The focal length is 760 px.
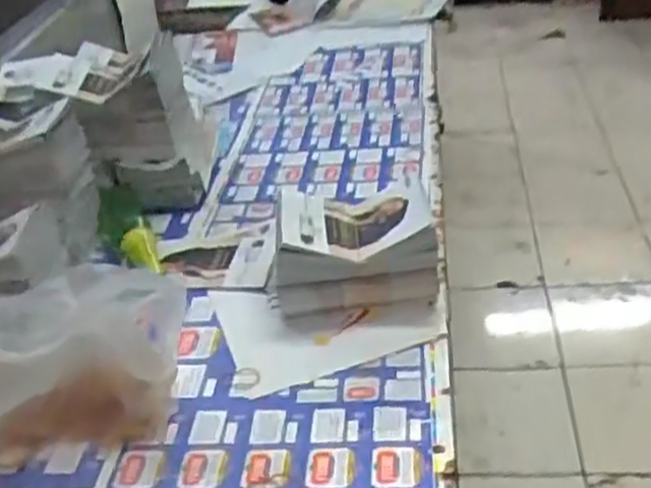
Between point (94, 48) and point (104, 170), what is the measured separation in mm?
460

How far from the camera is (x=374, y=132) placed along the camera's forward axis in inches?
48.38

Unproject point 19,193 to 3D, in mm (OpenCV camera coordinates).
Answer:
(-386, -64, 979)

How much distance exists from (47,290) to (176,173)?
1.653ft

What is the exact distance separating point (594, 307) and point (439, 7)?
995 mm

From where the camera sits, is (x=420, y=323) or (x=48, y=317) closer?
(x=48, y=317)

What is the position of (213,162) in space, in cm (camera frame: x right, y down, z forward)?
(-17.4, -12.7, 118.7)

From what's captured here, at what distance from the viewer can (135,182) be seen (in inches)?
40.89

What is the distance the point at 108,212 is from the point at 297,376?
394 millimetres

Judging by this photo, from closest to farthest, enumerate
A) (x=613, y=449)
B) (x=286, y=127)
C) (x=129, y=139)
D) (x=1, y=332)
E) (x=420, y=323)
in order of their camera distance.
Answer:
(x=1, y=332), (x=420, y=323), (x=129, y=139), (x=286, y=127), (x=613, y=449)

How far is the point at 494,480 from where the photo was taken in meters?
1.512

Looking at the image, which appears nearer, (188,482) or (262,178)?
(188,482)

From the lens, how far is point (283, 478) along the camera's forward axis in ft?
2.248

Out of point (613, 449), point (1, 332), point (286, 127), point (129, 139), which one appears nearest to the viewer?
point (1, 332)

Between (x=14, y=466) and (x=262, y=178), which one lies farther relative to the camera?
(x=262, y=178)

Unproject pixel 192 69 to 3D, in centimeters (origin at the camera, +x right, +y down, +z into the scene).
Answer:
(-26.2, -34.4, 151.7)

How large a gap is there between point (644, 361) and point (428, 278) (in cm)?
107.8

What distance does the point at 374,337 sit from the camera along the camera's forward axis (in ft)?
2.788

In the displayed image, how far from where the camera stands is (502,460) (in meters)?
1.551

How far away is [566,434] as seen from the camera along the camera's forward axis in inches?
60.77

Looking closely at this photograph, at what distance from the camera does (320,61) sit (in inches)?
60.26

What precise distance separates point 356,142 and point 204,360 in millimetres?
513

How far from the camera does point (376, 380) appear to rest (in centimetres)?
77.6
